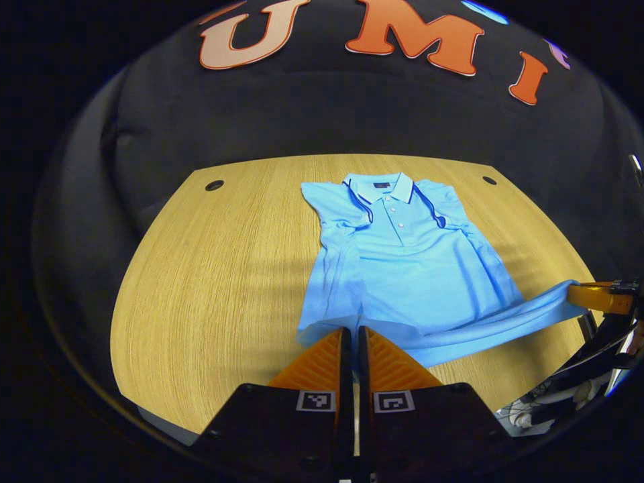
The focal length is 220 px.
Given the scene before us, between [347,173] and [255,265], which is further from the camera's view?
[347,173]

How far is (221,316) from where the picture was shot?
0.27 metres

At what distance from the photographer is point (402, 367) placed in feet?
0.28

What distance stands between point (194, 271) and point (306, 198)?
28.0 centimetres

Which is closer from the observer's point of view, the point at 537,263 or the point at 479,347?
the point at 479,347

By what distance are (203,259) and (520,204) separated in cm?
84.1

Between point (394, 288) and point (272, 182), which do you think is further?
point (272, 182)

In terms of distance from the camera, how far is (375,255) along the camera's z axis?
330mm

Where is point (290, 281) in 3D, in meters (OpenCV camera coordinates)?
(-0.048, 0.067, 0.312)

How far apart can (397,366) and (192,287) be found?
339mm

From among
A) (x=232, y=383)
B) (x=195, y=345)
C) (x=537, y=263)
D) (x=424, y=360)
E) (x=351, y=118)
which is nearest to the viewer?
(x=424, y=360)

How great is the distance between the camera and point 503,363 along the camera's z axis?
175 mm

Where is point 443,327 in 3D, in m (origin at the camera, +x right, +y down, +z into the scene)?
(0.158, 0.132, 0.233)

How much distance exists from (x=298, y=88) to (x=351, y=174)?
0.32 meters

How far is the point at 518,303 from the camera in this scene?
226 millimetres

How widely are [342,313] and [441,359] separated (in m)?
0.14

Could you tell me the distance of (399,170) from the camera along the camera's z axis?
1.826ft

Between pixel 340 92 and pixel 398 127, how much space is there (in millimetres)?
215

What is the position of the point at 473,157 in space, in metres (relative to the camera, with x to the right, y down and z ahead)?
(0.544, -0.363, 0.592)

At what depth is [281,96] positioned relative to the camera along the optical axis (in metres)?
0.45

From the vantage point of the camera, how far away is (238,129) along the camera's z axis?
0.53 metres

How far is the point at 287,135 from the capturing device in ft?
1.85

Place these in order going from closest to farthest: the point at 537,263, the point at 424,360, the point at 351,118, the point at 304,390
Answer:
the point at 304,390, the point at 424,360, the point at 537,263, the point at 351,118
